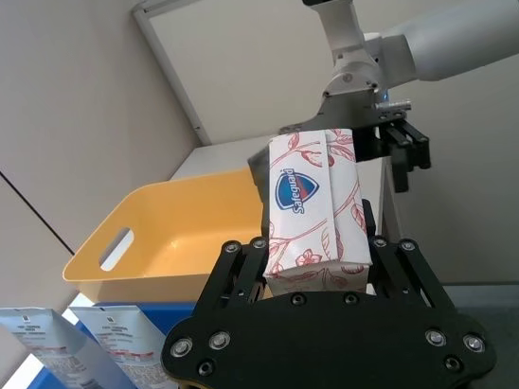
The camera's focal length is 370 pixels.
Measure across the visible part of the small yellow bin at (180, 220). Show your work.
Actual size ≈ 23.2 cm
Edges: (110, 301), (234, 171)
Size in the image = √((234 − 110)² + (301 − 171)²) = 180 px
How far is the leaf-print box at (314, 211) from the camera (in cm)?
14.9
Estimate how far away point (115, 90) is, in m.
0.794
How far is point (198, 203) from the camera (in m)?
0.537
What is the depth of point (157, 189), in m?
0.531
